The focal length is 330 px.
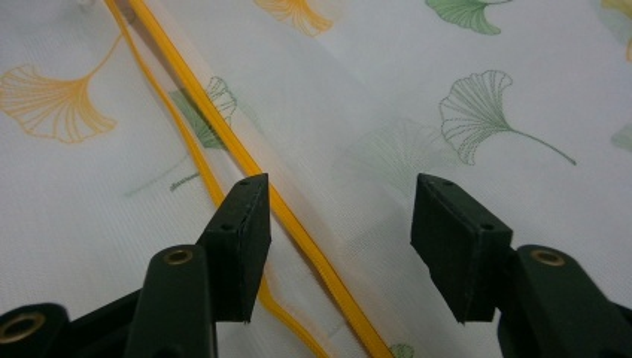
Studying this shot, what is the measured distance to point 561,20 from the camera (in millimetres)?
180

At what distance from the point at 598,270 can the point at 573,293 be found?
82 millimetres

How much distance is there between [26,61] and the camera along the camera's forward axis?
5.61 inches

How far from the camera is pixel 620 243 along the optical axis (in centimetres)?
11.9

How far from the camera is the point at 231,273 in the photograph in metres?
0.064

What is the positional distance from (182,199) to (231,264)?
6.2cm

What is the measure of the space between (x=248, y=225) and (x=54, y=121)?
11.3 cm

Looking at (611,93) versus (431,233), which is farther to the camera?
(611,93)

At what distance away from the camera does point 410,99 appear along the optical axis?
0.479ft

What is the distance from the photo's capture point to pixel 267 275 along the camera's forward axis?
10.6cm

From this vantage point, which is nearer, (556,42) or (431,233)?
(431,233)

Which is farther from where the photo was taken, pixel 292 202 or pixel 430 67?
pixel 430 67

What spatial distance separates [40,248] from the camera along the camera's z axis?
10.6 centimetres

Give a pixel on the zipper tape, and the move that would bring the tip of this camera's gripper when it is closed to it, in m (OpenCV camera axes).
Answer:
(185,82), offset (-0.065, -0.048, 0.028)

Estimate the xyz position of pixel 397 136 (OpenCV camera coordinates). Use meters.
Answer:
(0.034, -0.018, 0.136)

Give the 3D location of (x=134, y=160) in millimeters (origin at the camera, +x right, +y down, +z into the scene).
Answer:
(-69, -7, 124)

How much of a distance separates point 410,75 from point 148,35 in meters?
0.127

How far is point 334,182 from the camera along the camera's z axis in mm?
124
